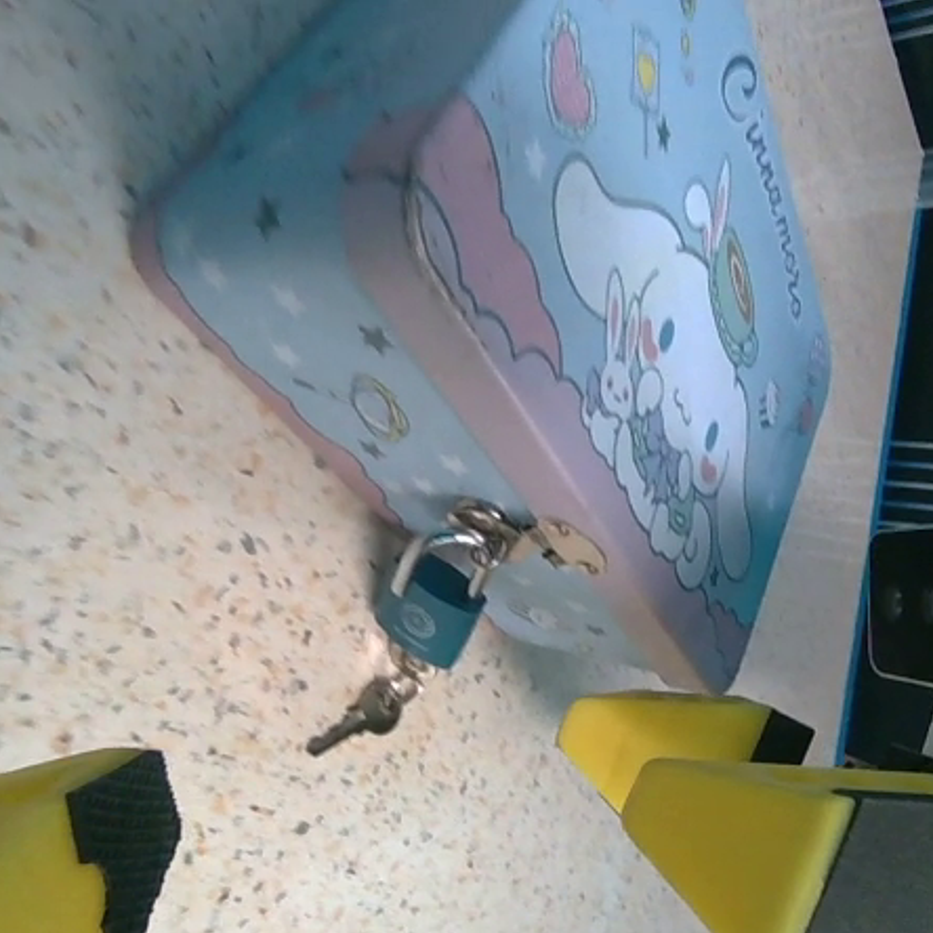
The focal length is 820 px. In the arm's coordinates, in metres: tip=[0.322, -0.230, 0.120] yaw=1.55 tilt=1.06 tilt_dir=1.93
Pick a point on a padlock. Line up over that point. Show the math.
Padlock: at (429, 606)
Spot straight below the gripper: (70, 636)
Error right in the picture ≈ 0.066 m
Error up in the picture ≈ -0.006 m, ignoring height (the point only appears above the landing spot because of the viewpoint)
Picture right, in the arm's axes = (cos(yaw), sin(yaw)) = (cos(1.55), sin(1.55)) = (0.021, 1.000)
Picture up, in the arm's axes = (-sin(yaw), cos(yaw)) = (-1.000, 0.021)
Move = error right · picture right + error up · picture up = 0.066 · (0.021, 1.000) + (-0.006) · (-1.000, 0.021) = (0.007, 0.066) m
New position = tip + move = (0.322, -0.230) + (0.007, 0.066) = (0.329, -0.164) m
Distance to move = √(0.007² + 0.066²) = 0.066 m
Lined up to begin with (within 0.02 m)? 0.066 ≥ 0.02, so no
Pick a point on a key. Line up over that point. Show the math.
Key: at (375, 715)
Spot straight below the gripper: (70, 636)
Error right in the picture ≈ 0.075 m
Error up in the picture ≈ -0.042 m
Picture right, in the arm's axes = (cos(yaw), sin(yaw)) = (cos(1.55), sin(1.55)) = (0.021, 1.000)
Picture up, in the arm's axes = (-sin(yaw), cos(yaw)) = (-1.000, 0.021)
Move = error right · picture right + error up · picture up = 0.075 · (0.021, 1.000) + (-0.042) · (-1.000, 0.021) = (0.044, 0.074) m
New position = tip + move = (0.322, -0.230) + (0.044, 0.074) = (0.366, -0.156) m
Distance to move = √(0.044² + 0.074²) = 0.086 m
Lined up to begin with (within 0.02 m)? 0.086 ≥ 0.02, so no
